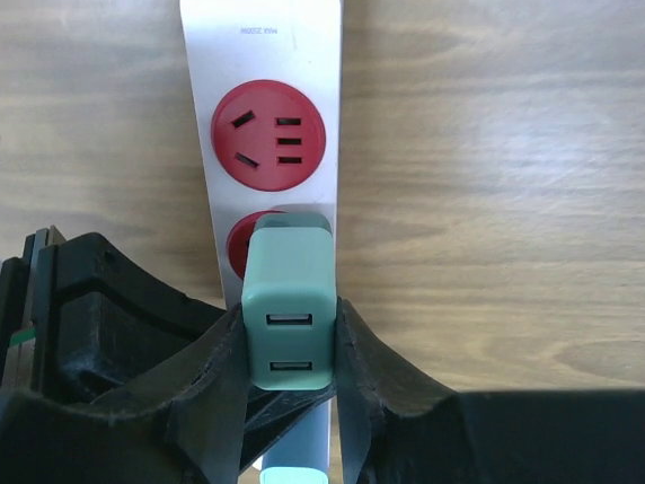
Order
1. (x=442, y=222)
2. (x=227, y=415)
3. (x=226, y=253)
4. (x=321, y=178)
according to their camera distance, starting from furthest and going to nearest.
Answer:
(x=442, y=222) → (x=226, y=253) → (x=321, y=178) → (x=227, y=415)

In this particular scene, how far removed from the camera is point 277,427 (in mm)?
175

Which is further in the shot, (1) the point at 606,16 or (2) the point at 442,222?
(2) the point at 442,222

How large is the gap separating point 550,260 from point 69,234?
0.225 m

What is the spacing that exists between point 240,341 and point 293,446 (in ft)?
0.259

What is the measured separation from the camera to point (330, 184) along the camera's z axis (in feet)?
0.476

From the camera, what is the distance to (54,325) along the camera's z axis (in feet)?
0.353

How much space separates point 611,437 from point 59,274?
0.426ft

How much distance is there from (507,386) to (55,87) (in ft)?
0.825

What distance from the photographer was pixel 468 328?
213mm

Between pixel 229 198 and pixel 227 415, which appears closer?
pixel 227 415

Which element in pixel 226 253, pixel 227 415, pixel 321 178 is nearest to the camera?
pixel 227 415

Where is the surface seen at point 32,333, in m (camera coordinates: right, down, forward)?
(-0.072, 0.023, 0.106)

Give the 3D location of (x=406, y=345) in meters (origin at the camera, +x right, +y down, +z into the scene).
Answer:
(0.042, 0.052, 0.225)

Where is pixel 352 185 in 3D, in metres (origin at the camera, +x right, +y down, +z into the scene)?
(0.012, -0.023, 0.183)

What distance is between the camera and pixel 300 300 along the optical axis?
0.119 meters

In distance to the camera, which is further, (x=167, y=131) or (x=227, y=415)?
(x=167, y=131)

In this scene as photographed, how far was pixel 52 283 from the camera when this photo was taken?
11.7 centimetres

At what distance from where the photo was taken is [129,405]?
68 millimetres

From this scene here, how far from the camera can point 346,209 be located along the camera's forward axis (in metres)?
0.189

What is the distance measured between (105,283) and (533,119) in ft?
0.492

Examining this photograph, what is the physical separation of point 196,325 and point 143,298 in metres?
0.022

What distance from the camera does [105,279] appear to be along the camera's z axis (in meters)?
0.121
